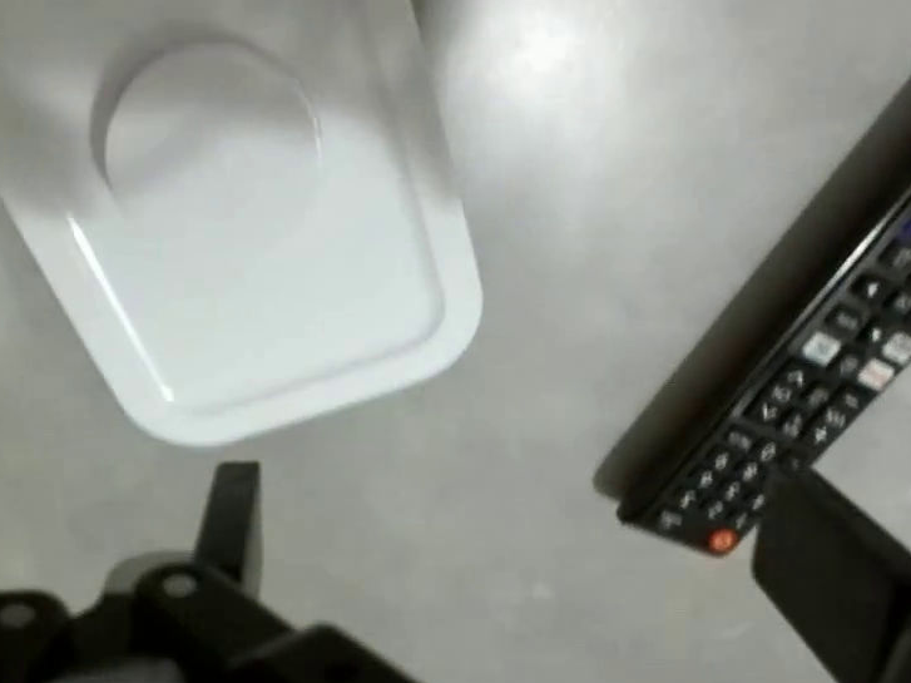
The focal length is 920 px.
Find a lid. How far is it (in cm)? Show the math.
Position in the image: (179, 73)
Edges: (5, 201), (432, 93)
Size in pixels = √((432 - 5)² + (201 - 93)²) = 440 px
Actual size ≈ 11.9 cm
Depth = focal length · actual size / size in pixels = 920 · 11.9 / 440 = 24.9 cm
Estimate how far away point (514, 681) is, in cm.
41.0
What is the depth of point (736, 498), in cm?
32.4
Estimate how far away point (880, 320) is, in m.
0.291
